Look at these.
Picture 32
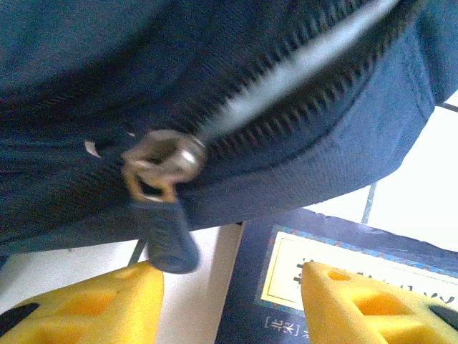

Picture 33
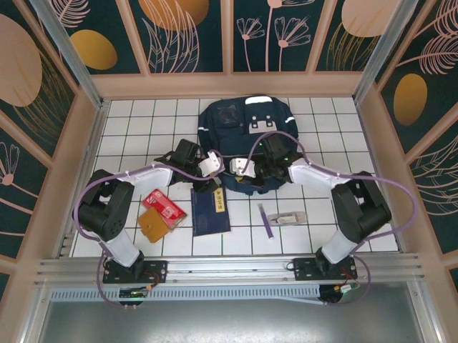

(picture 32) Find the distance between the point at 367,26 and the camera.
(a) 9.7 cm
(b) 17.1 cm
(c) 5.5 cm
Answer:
c
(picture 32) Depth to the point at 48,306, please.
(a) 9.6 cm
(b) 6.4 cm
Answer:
b
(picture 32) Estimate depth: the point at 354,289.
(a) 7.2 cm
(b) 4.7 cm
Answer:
a
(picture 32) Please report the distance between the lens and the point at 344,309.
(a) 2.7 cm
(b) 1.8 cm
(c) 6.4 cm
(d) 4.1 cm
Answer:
c
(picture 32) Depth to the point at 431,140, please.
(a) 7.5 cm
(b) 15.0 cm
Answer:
b
